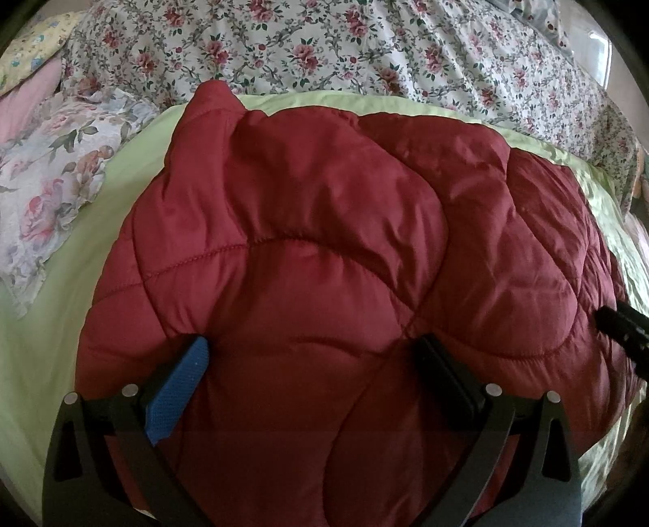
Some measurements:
Straight-line distance, the point at [476, 106] to the point at [110, 359]? (Unit: cm) Leave out the unit.

59.7

how far away is the point at [133, 238] from the camera in this shot
(Unit: cm) Leave out the unit.

10.3

quick check: the point at [454, 111] or the point at [110, 359] closer to cam?

point at [110, 359]

distance camera the point at [476, 106]
(Unit: cm) Leave out the unit.

33.3

Report the depth value at the point at [465, 318]. (Unit: cm) Leave out the unit.

9.3

